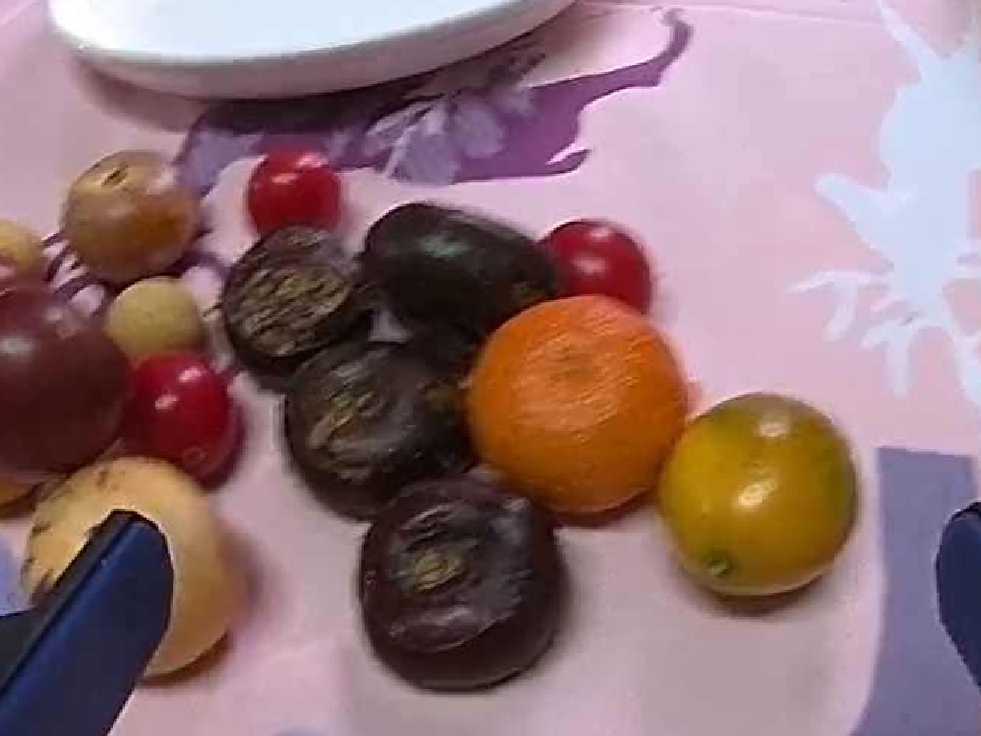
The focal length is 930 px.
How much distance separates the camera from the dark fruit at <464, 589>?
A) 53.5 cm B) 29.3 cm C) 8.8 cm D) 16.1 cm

D) 16.1 cm

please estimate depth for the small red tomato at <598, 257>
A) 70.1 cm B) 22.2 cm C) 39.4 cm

B) 22.2 cm

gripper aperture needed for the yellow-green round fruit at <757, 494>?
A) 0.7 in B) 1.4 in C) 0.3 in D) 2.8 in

B) 1.4 in

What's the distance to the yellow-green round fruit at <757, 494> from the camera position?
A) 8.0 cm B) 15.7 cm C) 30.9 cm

B) 15.7 cm

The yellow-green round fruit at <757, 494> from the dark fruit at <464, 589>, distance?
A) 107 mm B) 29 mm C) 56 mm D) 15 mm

C) 56 mm

